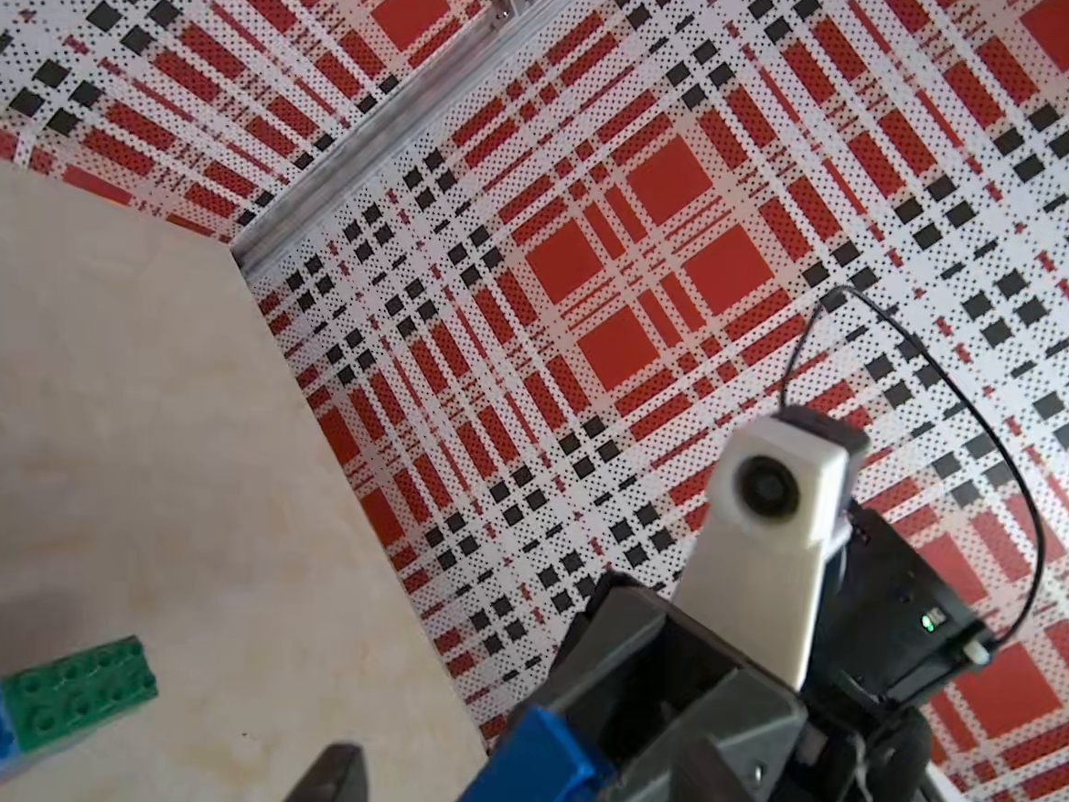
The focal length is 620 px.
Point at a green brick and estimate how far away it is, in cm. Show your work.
Pixel: (70, 693)
Endpoints: (66, 657), (93, 726)
Apparent size = √((93 − 66)² + (726 − 657)²) = 74 px
Physical size ≈ 3.1 cm
Distance from the camera = focal length × physical size ÷ apparent size = 620 × 3.1 ÷ 74 = 26.0 cm
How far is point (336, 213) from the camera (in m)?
0.800
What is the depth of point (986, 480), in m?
0.601
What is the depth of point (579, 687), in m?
0.172
